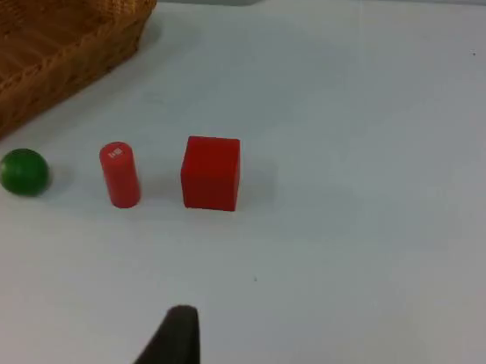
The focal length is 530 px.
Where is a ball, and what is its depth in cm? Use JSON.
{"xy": [24, 172], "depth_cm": 48.4}
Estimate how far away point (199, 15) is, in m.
0.710
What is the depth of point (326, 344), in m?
0.407
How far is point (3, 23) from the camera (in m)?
0.664
